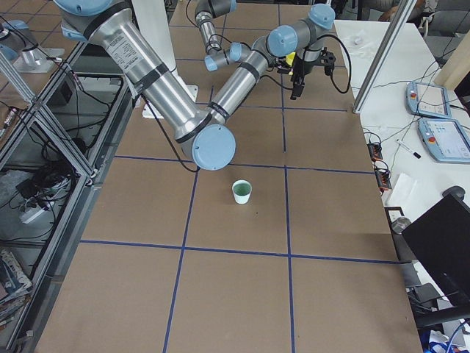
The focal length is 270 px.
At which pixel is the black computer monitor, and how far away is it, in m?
(439, 240), 0.829 m
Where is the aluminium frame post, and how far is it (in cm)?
(403, 14), 101.7 cm
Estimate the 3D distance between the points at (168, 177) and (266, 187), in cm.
43.8
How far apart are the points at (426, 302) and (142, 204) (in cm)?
114.5
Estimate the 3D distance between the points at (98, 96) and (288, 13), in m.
1.844
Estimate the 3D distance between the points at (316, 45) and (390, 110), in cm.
104.6
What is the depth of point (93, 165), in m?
2.193
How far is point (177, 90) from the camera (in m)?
0.638
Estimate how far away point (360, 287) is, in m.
0.943
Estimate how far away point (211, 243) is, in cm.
103.4
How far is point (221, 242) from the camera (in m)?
1.036
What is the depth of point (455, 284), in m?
0.840
